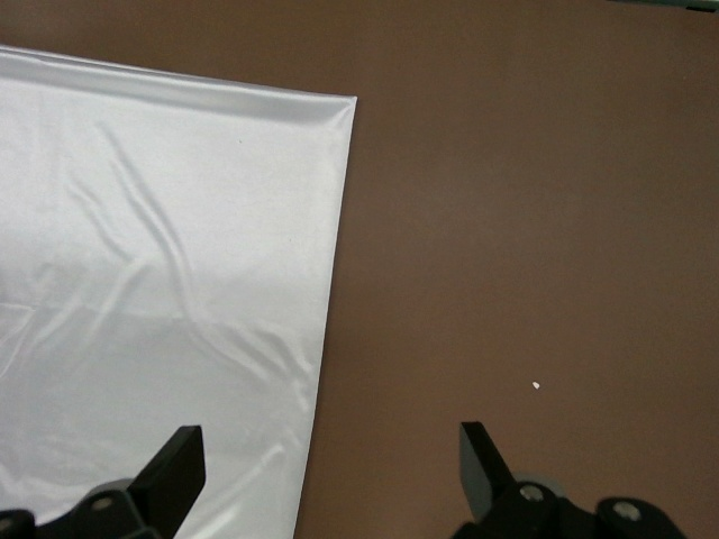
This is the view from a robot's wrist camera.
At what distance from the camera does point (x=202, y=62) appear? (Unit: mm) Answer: Point (x=202, y=62) sits about 581 mm away.
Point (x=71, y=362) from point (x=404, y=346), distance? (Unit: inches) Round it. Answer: The distance is about 19 in.
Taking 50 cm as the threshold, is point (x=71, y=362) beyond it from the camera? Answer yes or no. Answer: Yes
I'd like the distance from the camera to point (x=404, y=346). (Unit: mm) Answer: Roughly 605 mm from the viewpoint.
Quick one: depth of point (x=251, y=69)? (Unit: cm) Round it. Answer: About 58 cm from the camera.
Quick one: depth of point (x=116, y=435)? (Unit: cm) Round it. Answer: 62 cm, roughly.
